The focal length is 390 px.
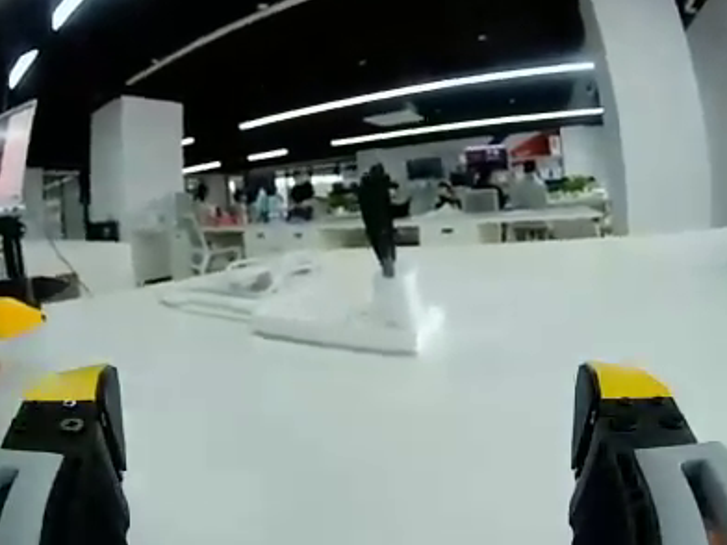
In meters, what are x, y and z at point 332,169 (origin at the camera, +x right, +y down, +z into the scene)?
(-0.383, -1.285, 4.795)

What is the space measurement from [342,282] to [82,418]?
26.60 inches

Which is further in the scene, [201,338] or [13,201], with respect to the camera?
[13,201]

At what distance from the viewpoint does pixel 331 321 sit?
1.348 ft

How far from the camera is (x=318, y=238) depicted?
117.32 inches

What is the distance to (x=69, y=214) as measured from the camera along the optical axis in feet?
14.516

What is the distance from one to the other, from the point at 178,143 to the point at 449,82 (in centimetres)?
355.7

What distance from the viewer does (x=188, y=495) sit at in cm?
17.1

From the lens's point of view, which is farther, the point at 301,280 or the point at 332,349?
the point at 301,280

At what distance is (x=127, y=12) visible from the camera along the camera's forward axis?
98.12 inches

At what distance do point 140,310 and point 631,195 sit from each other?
2.682 meters

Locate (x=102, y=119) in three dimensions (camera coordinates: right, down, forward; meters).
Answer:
(-3.449, -1.873, 4.053)

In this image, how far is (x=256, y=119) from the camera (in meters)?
4.770

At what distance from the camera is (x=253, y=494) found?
17.9 cm

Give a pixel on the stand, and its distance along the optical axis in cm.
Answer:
[395, 306], 36.2 cm

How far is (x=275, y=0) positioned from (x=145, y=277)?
131.21 inches

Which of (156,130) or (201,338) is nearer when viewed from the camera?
(201,338)

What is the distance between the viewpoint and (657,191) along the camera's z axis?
2.020m
